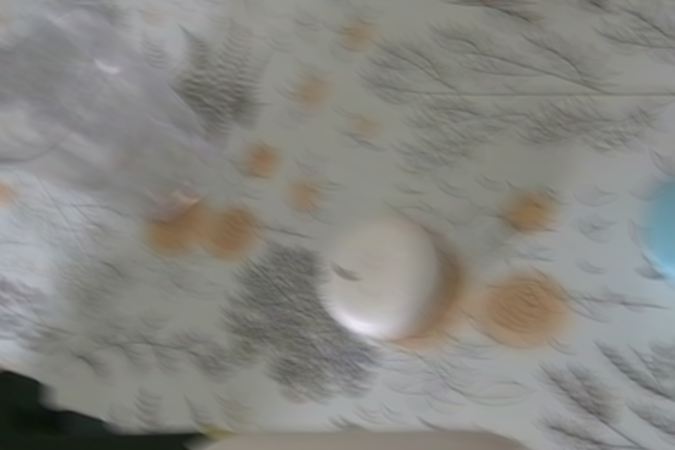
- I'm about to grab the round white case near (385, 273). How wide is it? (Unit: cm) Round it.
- 5cm
